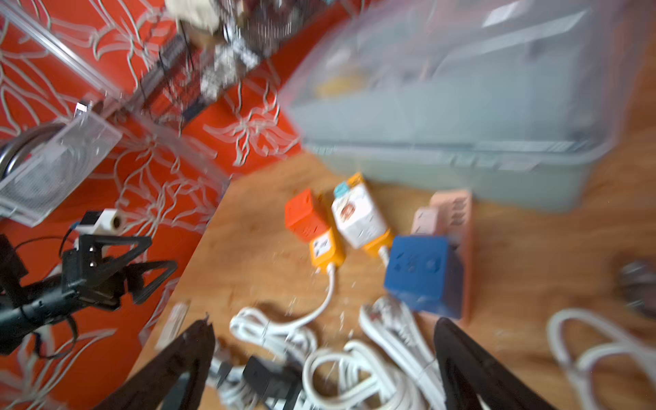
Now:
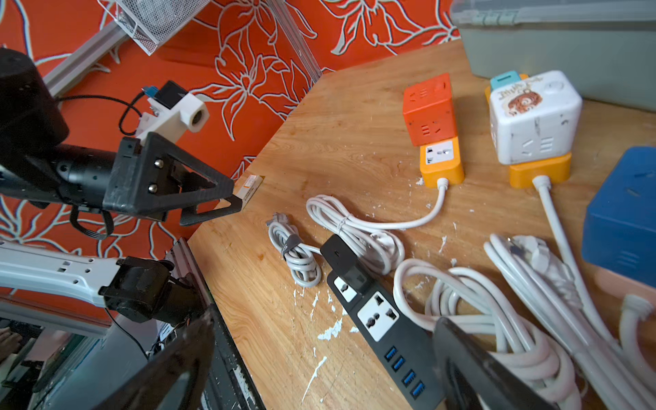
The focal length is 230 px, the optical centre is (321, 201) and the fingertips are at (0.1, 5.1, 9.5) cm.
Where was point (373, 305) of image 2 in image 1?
[299, 407]
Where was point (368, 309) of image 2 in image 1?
out of view
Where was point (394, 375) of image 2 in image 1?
out of view
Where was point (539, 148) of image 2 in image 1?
[369, 234]
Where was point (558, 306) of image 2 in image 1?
[402, 351]
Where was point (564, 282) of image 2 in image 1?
[404, 328]
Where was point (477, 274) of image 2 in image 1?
[360, 344]
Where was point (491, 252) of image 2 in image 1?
[362, 323]
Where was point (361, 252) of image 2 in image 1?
[284, 356]
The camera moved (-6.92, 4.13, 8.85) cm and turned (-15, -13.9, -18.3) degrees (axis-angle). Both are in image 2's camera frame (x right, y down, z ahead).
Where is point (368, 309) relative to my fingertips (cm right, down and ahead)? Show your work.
Same point in image 1: out of view, so can't triangulate
Depth by eye ≈ 24.8 cm
Right of the camera ≈ 5.0 cm
Down from the camera ≈ 10.9 cm
Offset = (right, down, depth) − fingertips = (5.0, 10.9, 24.8) − (0.1, 5.1, 9.5) = (4.9, 5.8, 15.3) cm
Between the fingers? no
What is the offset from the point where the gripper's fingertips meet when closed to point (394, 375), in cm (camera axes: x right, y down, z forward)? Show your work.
Same point in image 1: out of view, so can't triangulate
Depth by eye ≈ 20.5 cm
Right of the camera ≈ 6.5 cm
Down from the camera ≈ 14.6 cm
Offset = (right, down, depth) − fingertips = (6.5, 14.6, 20.5) − (0.1, 5.1, 9.5) = (6.4, 9.5, 11.0) cm
Between the fingers? no
